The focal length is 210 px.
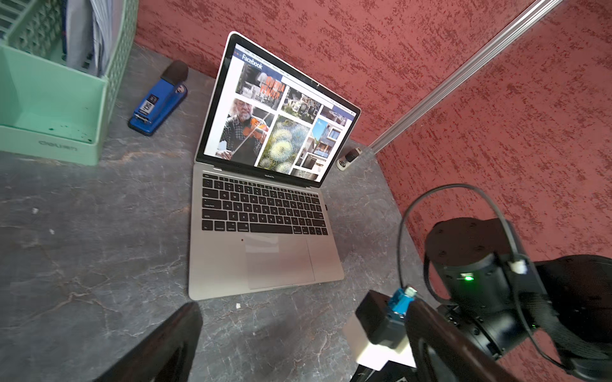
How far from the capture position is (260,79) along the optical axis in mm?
355

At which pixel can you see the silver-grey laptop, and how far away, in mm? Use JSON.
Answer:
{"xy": [218, 264], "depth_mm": 323}

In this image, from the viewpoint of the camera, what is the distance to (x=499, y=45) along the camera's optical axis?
0.663 metres

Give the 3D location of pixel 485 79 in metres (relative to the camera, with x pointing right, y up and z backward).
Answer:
(0.589, 0.336, -0.696)

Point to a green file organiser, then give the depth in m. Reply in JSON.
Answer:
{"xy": [49, 109], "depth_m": 0.280}

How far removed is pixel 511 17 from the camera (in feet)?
2.040

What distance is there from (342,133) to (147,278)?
1.411 ft

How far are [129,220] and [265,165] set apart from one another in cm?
24.0

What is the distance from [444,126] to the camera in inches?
30.46

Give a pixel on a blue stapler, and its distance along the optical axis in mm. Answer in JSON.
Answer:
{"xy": [158, 99], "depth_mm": 359}

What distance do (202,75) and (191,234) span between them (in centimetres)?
38.3

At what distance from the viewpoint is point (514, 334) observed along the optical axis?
19.8 cm

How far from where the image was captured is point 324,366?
35.3cm

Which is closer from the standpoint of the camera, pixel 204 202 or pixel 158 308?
pixel 158 308

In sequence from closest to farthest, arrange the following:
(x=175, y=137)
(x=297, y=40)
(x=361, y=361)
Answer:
(x=361, y=361) → (x=175, y=137) → (x=297, y=40)

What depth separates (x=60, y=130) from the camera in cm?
28.9

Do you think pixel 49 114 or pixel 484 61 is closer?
pixel 49 114

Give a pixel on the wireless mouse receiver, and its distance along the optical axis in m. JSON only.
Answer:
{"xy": [326, 208], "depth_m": 0.545}

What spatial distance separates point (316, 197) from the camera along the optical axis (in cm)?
53.8

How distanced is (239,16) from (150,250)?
0.475 meters

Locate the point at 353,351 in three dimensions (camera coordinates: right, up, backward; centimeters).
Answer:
(4.0, -12.0, -17.0)
